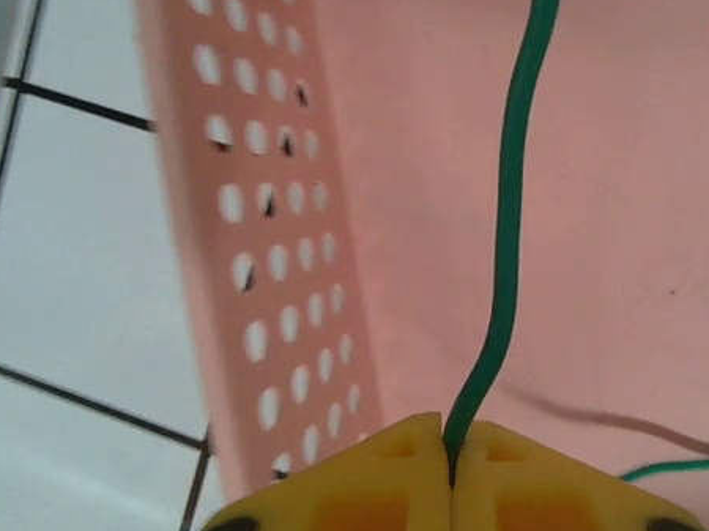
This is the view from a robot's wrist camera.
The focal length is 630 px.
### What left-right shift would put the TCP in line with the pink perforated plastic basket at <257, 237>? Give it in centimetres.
4.5 cm to the left.

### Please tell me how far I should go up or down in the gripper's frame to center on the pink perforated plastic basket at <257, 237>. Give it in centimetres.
0.6 cm up.

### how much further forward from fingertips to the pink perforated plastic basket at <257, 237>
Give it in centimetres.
5.8 cm.

